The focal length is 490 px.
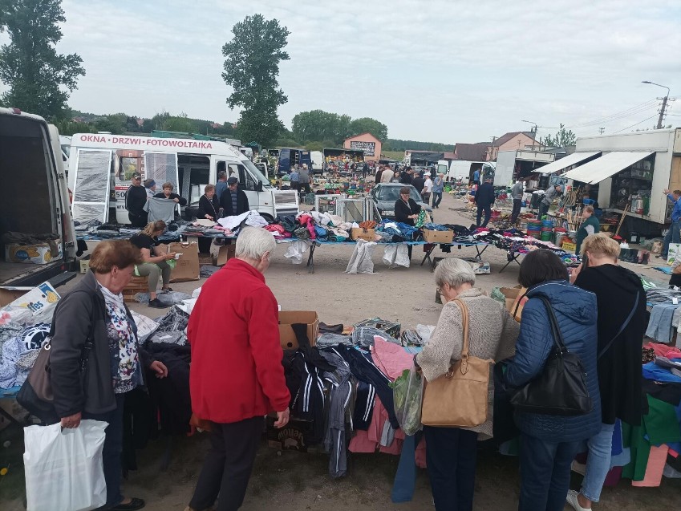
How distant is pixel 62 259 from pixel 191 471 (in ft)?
13.0

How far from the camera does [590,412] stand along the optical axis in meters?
2.71

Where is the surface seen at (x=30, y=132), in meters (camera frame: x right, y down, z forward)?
(-3.68, -1.46, 5.84)

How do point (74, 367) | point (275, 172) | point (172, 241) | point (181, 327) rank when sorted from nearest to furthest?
point (74, 367), point (181, 327), point (172, 241), point (275, 172)

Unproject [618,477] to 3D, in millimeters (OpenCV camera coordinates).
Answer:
(1971, 1573, 3479)

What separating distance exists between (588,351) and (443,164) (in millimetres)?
42134

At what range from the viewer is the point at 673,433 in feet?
11.1

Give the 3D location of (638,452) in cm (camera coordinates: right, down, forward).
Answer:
(206, 136, 339)

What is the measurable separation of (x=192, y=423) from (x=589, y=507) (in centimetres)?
257

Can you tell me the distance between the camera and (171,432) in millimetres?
3468

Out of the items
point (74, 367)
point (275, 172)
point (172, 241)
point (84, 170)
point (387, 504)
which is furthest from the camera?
point (275, 172)

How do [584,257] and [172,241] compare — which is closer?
[584,257]

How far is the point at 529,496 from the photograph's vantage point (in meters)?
2.77

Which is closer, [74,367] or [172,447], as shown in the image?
[74,367]

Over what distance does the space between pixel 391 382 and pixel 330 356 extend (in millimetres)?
580

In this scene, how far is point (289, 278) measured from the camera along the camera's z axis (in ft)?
29.7

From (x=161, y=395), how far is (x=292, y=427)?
95 centimetres

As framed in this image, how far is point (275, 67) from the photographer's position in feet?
152

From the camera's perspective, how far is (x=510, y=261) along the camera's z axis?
1037cm

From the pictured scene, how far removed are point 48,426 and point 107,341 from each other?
1.67 ft

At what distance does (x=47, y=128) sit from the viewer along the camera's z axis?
5.89 metres

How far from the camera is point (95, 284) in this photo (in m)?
2.66
